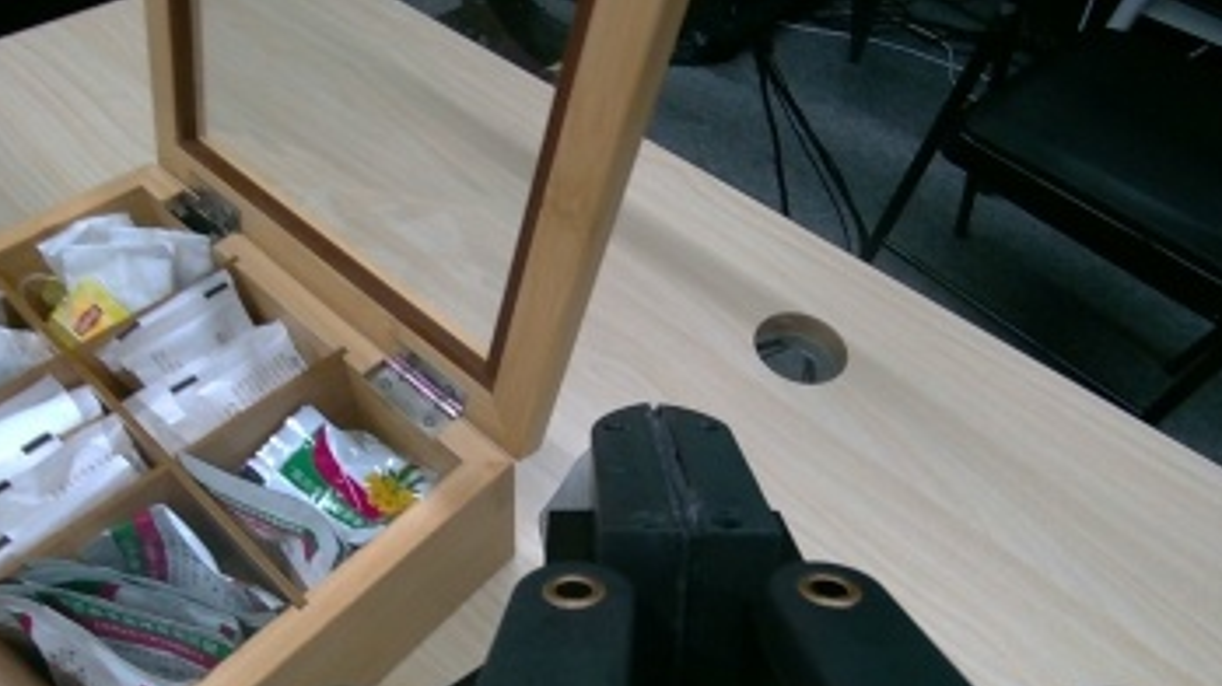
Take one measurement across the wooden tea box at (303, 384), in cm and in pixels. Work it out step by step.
Real size ≈ 23.5 cm
Edges: (101, 187), (491, 568)
Apparent size = √((491 − 101)² + (568 − 187)²) = 545 px
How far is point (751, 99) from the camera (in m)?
1.665
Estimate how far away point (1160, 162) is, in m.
0.890
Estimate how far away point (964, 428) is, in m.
0.380
